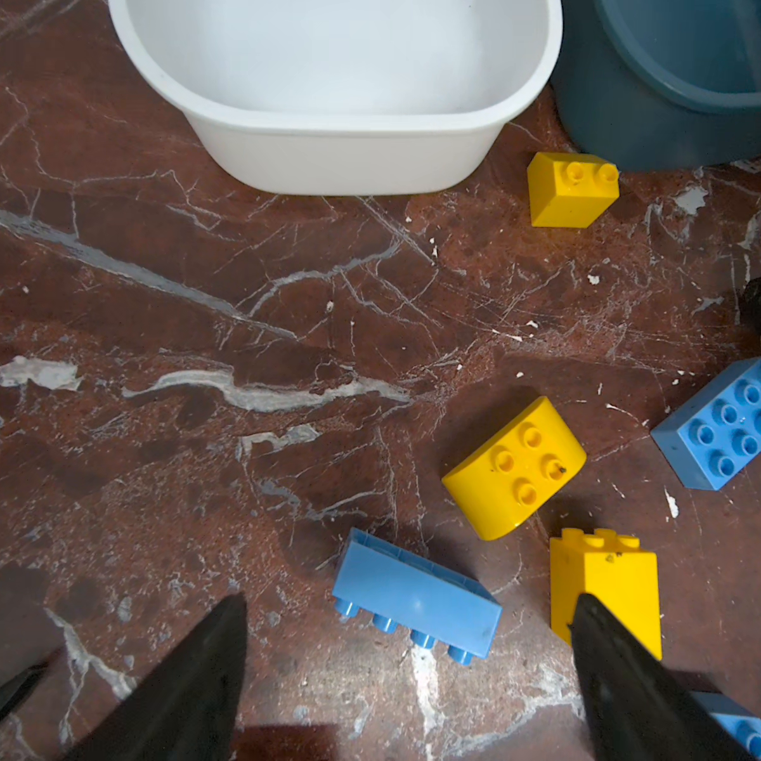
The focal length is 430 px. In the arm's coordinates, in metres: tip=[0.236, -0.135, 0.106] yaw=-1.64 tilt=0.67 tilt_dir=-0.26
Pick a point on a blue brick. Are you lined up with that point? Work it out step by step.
Blue brick: pixel (418, 602)
Where the gripper would land if lowered straight down: (377, 559)
Gap right in the picture ≈ 0.016 m
Gap up in the picture ≈ -0.015 m
Picture right, in the arm's axes = (cos(yaw), sin(yaw)) = (cos(-1.64), sin(-1.64)) = (-0.069, -0.998)
Picture up, in the arm's axes = (-sin(yaw), cos(yaw)) = (0.998, -0.069)
Move = gap right × picture right + gap up × picture up = 0.016 × (-0.069, -0.998) + (-0.015) × (0.998, -0.069) = (-0.016, -0.015) m
Goal = tip + move = (0.236, -0.135) + (-0.016, -0.015) = (0.220, -0.150) m
Distance to move = √((-0.016)² + (-0.015)²) = 0.022 m
Lined up (within 0.02 m)? 0.022 ≥ 0.02, so no
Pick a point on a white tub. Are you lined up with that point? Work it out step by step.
White tub: pixel (328, 131)
Where the gripper would land if lowered straight down: (377, 559)
Gap right in the picture ≈ -0.021 m
Gap up in the picture ≈ 0.139 m
Picture right, in the arm's axes = (cos(yaw), sin(yaw)) = (cos(-1.64), sin(-1.64)) = (-0.069, -0.998)
Picture up, in the arm's axes = (-sin(yaw), cos(yaw)) = (0.998, -0.069)
Move = gap right × picture right + gap up × picture up = -0.021 × (-0.069, -0.998) + 0.139 × (0.998, -0.069) = (0.140, 0.011) m
Goal = tip + move = (0.236, -0.135) + (0.140, 0.011) = (0.376, -0.124) m
Distance to move = √(0.140² + 0.011²) = 0.140 m
Lined up (within 0.02 m)? 0.140 ≥ 0.02, so no
